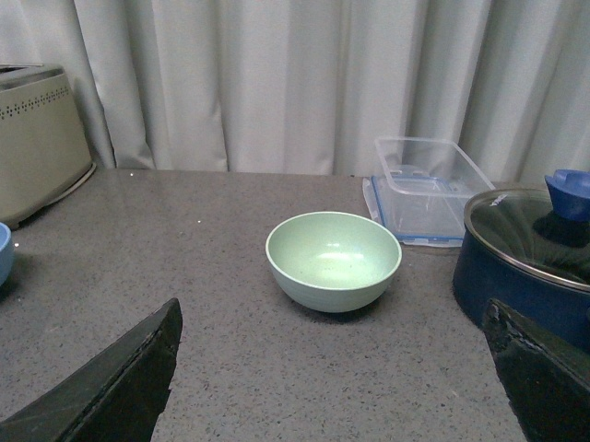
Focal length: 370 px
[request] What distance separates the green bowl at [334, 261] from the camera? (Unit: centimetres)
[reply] Somewhere near 42.5 centimetres.
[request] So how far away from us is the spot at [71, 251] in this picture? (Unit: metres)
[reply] That's 0.465 metres.
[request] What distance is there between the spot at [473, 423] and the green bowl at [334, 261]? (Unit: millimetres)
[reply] Best guess: 207 millimetres.
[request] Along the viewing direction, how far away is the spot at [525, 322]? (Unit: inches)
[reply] Maybe 3.4 inches.
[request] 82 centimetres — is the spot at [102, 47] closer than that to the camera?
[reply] Yes
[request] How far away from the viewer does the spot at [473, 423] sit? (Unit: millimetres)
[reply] The depth is 270 millimetres.
